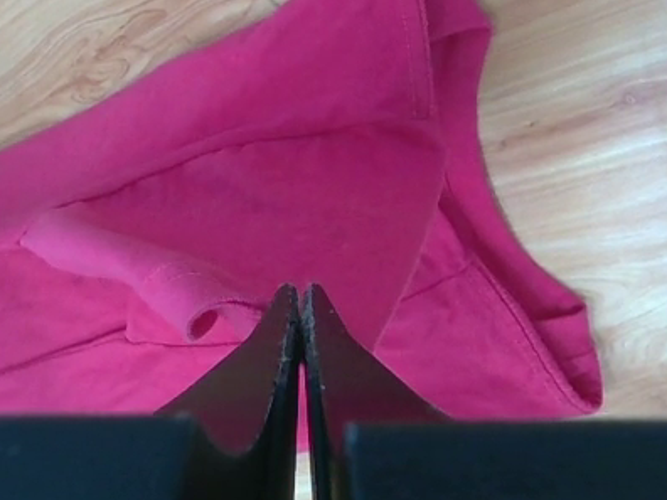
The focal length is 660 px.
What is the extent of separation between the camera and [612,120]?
274 mm

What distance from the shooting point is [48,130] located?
37.9 cm

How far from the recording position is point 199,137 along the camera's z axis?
0.338 m

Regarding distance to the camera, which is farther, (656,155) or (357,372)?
(656,155)

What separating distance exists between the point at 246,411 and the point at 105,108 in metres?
0.319

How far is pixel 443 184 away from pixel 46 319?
0.944 ft

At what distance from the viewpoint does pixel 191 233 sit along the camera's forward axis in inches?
13.50

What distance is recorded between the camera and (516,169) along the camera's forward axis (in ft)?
0.965

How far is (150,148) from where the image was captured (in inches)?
13.80

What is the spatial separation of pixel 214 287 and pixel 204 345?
126mm

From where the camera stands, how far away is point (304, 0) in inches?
11.51

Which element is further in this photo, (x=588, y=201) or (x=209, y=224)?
(x=209, y=224)

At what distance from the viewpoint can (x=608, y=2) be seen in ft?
0.852

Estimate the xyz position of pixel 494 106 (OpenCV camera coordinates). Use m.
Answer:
(0.071, -0.064, 0.288)

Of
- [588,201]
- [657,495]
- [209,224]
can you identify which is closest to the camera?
[657,495]

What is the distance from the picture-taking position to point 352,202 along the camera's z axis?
31.1 cm

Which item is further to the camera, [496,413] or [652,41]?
[496,413]

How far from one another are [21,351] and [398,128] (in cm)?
31.4

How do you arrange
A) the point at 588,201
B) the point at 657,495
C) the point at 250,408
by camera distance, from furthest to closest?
1. the point at 588,201
2. the point at 250,408
3. the point at 657,495

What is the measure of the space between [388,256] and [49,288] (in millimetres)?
248

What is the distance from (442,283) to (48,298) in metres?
0.268

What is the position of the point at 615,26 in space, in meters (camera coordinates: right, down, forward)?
(0.114, -0.091, 0.261)

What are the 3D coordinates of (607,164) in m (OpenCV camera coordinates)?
(0.117, -0.037, 0.280)
